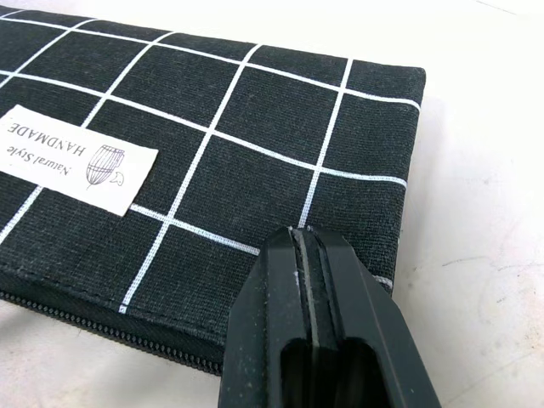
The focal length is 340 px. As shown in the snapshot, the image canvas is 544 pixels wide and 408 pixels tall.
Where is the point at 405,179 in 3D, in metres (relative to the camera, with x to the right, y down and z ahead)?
(0.044, -0.008, 0.108)

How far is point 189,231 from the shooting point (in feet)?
0.33

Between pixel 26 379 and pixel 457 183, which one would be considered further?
pixel 457 183

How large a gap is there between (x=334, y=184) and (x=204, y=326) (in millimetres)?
58

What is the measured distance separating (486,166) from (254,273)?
114 mm

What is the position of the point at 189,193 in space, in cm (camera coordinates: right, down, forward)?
(-2.5, -0.3, 10.6)

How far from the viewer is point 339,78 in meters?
0.13

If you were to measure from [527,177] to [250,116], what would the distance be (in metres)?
0.11

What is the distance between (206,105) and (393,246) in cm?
8.1

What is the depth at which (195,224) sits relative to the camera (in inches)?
3.94

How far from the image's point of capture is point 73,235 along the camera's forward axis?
0.10 meters

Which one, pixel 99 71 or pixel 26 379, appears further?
pixel 99 71

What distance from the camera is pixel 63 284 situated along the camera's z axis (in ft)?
0.29

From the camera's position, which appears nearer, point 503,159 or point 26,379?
point 26,379

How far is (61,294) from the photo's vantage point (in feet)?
0.29

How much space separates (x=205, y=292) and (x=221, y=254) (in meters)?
0.01

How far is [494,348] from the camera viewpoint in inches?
3.79

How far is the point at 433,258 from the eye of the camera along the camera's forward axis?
114mm

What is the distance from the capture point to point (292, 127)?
0.12 meters

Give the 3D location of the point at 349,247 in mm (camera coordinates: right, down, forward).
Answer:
(19, 10, 76)
